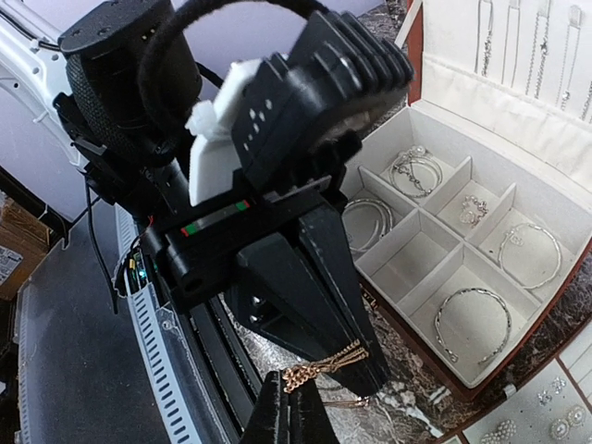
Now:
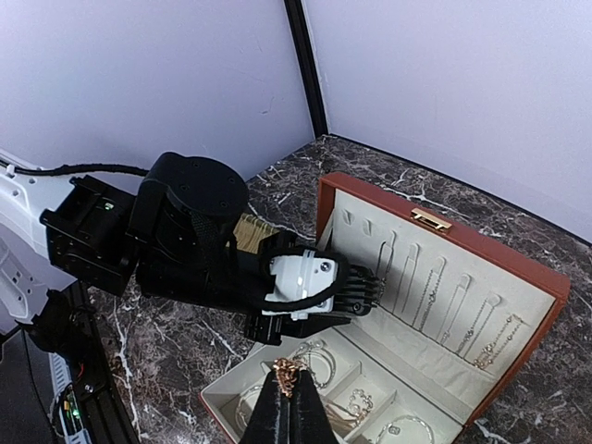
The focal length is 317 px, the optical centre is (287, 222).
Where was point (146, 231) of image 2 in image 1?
moved
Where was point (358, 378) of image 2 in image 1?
[468, 184]
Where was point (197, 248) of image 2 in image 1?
moved
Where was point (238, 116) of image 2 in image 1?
out of view
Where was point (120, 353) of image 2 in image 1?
hidden
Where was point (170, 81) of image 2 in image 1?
out of view
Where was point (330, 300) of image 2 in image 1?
moved
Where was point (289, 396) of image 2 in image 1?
on the gripper
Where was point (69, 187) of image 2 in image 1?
moved
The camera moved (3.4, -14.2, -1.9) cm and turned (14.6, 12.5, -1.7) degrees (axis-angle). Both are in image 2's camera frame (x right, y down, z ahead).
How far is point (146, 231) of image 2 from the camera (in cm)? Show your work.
Same point in image 1: it moved, so can't triangulate
Estimated depth ≈ 20.9 cm
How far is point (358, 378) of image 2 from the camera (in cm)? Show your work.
Same point in image 1: (468, 184)
Lens distortion: too large to triangulate
Estimated depth ≈ 34.5 cm
